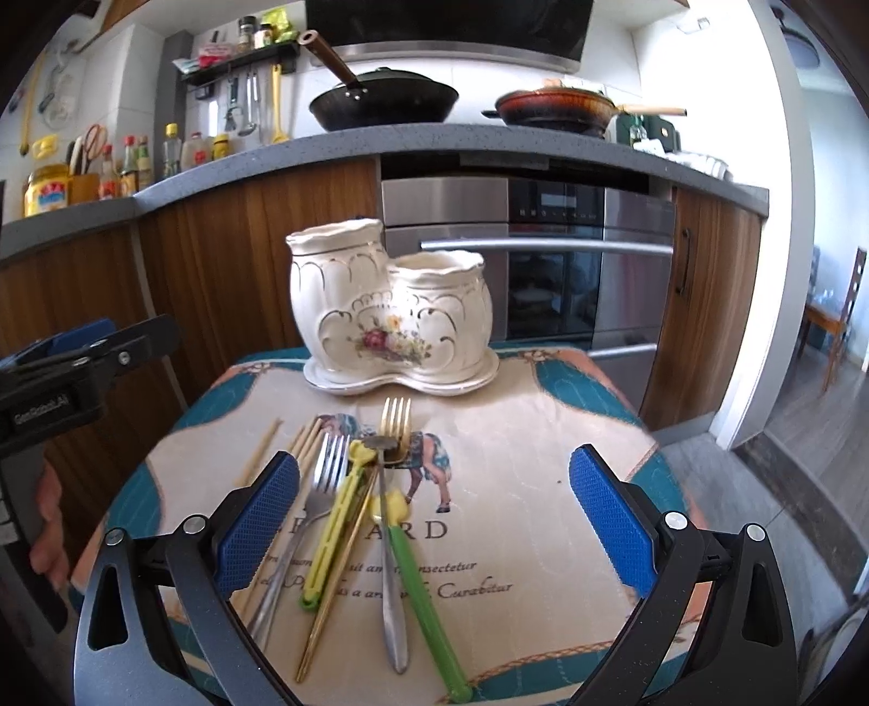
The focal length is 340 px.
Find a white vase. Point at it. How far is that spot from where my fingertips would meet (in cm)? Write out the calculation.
Where the fingertips would meet: pixel (437, 450), depth ≈ 12.9 cm
White vase: pixel (414, 317), depth ≈ 25.0 cm
Ahead = object depth - fingertip depth = 25.0 - 12.9 = 12.1 cm
Right of the fingertips ≈ -1.6 cm
Down from the fingertips ≈ -6.7 cm
Distance = √(ahead² + right² + down²) = √(12.1² + (-1.6)² + (-6.7)²) = 13.9 cm
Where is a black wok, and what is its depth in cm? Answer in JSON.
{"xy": [381, 96], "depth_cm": 52.3}
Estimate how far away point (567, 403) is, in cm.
27.4
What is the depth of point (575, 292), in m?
0.582
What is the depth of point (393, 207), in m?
0.473
